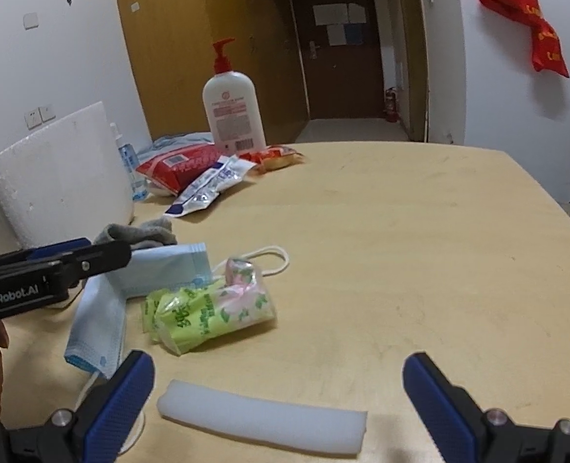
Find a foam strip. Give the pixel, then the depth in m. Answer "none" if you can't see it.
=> (263, 421), 0.121m
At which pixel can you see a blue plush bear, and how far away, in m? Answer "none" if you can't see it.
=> none
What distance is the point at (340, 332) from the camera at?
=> About 0.172m from the camera.
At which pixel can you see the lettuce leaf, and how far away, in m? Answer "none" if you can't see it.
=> none
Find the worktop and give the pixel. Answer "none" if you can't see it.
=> (424, 253)
